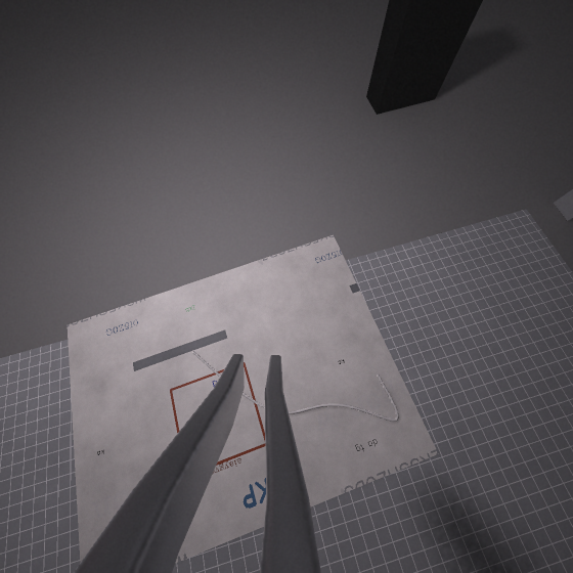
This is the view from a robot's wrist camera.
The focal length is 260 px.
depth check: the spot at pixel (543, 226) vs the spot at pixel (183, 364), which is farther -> the spot at pixel (543, 226)
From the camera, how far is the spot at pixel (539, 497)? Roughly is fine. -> ~32 cm
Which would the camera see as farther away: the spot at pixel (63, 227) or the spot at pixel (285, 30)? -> the spot at pixel (285, 30)
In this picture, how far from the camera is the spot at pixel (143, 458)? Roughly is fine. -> ~36 cm
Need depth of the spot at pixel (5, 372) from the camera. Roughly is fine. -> ~41 cm
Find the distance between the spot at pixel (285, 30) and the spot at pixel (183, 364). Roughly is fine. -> ~224 cm
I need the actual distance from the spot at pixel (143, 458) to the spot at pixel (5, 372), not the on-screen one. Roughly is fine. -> ~27 cm
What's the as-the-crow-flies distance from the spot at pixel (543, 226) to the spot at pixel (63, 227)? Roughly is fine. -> ~222 cm
